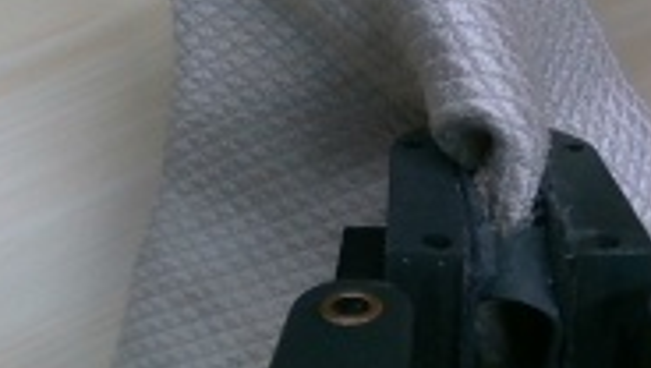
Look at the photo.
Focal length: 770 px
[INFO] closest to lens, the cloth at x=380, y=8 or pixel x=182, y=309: the cloth at x=380, y=8
